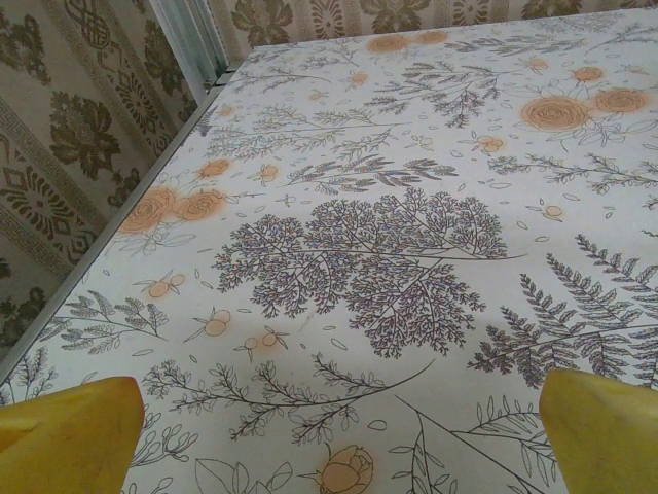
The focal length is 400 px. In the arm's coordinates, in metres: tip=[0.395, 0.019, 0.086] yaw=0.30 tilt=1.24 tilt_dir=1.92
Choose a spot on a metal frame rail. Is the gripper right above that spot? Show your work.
Metal frame rail: at (190, 40)
Going straight down, the gripper lands at: (371, 477)
Offset right in the image ≈ -0.160 m
Offset up in the image ≈ 0.419 m
Image right, in the arm's axes = (cos(yaw), sin(yaw)) = (cos(0.30), sin(0.30)) = (0.955, 0.296)
Image up, in the arm's axes = (-sin(yaw), cos(yaw)) = (-0.296, 0.955)
Move = offset right · image right + offset up · image up = -0.160 · (0.955, 0.296) + 0.419 · (-0.296, 0.955) = (-0.277, 0.353) m
New position = tip + move = (0.395, 0.019) + (-0.277, 0.353) = (0.118, 0.372) m
Length of the move = √((-0.277)² + 0.353²) = 0.449 m
Lined up (within 0.02 m)? 0.449 ≥ 0.02, so no
